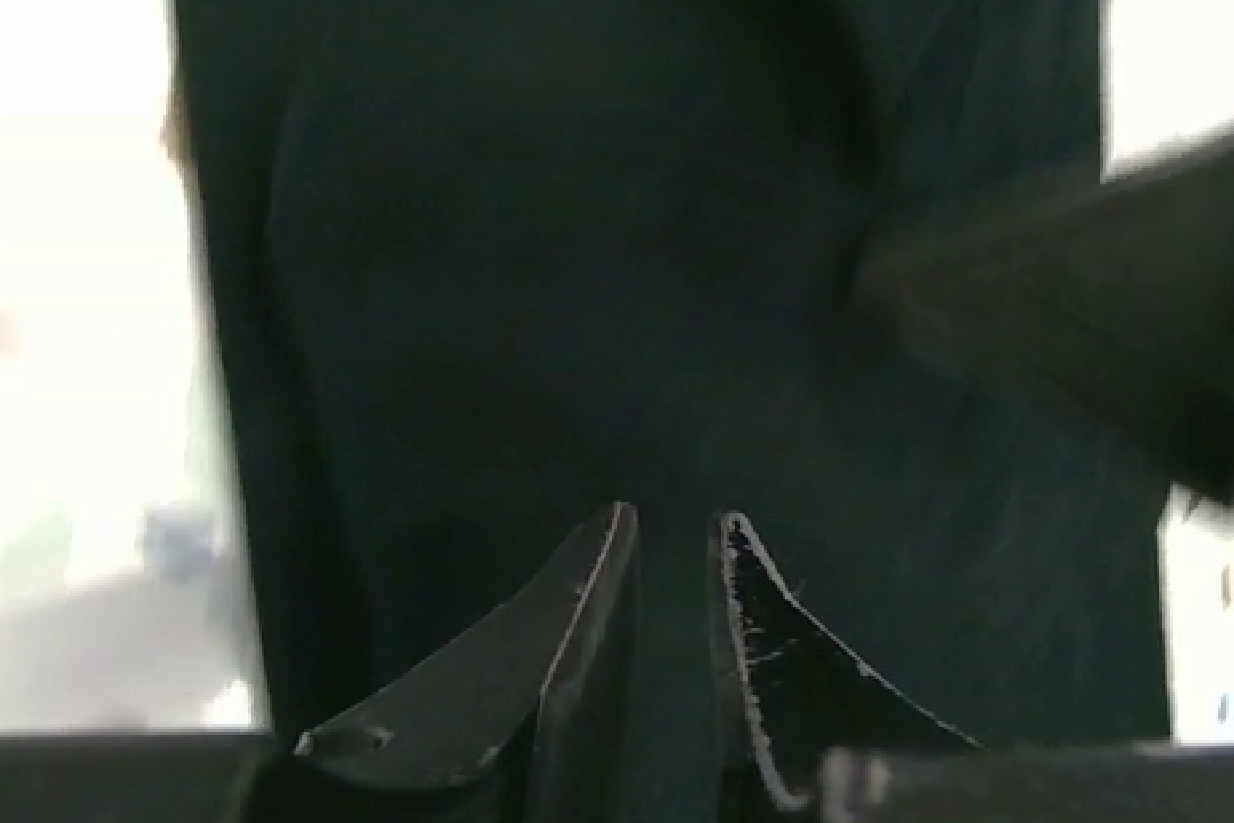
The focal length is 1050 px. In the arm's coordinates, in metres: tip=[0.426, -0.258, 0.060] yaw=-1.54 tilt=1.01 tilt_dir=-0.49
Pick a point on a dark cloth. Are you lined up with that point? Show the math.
Dark cloth: pixel (631, 193)
Spot straight below the gripper: (515, 493)
Error right in the image ≈ 0.023 m
Error up in the image ≈ 0.055 m
Image right, in the arm's axes = (cos(yaw), sin(yaw)) = (cos(-1.54), sin(-1.54)) = (0.031, -1.000)
Image up, in the arm's axes = (-sin(yaw), cos(yaw)) = (1.000, 0.031)
Move = error right × image right + error up × image up = 0.023 × (0.031, -1.000) + 0.055 × (1.000, 0.031) = (0.056, -0.021) m
Target = tip + move = (0.426, -0.258) + (0.056, -0.021) = (0.482, -0.279) m
Length of the move = √(0.056² + (-0.021)²) = 0.060 m
Lined up (within 0.02 m)? 0.060 ≥ 0.02, so no
